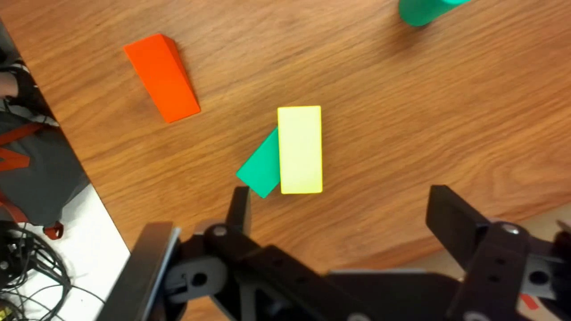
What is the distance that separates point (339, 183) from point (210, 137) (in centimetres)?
11.3

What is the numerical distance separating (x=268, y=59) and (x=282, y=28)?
0.03 meters

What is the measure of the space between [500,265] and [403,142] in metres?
0.19

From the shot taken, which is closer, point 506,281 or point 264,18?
point 506,281

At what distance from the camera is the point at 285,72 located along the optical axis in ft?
0.84

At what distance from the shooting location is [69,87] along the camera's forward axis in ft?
0.88

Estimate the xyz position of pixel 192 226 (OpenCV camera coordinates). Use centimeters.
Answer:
(-8.3, 5.7, 28.8)

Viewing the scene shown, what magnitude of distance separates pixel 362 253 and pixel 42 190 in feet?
3.07

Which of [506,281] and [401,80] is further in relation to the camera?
[401,80]

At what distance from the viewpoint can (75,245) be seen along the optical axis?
107.5 cm

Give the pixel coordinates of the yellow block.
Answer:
(301, 150)

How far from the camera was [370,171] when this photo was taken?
0.885 feet

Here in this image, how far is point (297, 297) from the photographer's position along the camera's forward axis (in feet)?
0.25

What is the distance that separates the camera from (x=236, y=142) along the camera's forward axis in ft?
0.89

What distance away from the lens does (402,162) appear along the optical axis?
26.7cm

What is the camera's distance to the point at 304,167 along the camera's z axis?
0.23 meters

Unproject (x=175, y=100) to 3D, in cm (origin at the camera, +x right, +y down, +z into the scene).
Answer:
(-8.7, -4.8, 25.7)

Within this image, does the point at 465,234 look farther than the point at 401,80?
No

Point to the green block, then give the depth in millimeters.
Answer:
(262, 166), 242 millimeters
